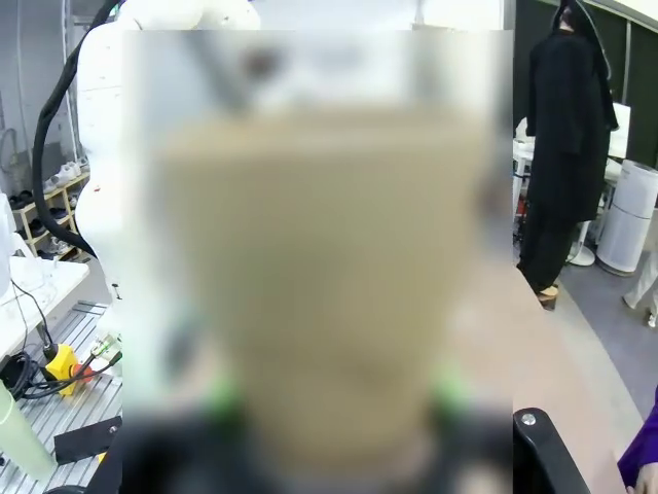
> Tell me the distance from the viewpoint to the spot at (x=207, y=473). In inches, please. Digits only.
2.7
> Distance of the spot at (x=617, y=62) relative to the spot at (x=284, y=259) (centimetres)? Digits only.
501.3
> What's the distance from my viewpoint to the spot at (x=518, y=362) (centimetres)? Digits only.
49.8
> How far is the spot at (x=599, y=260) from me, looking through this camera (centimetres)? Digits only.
247.3
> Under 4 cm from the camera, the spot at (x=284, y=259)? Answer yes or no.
No.
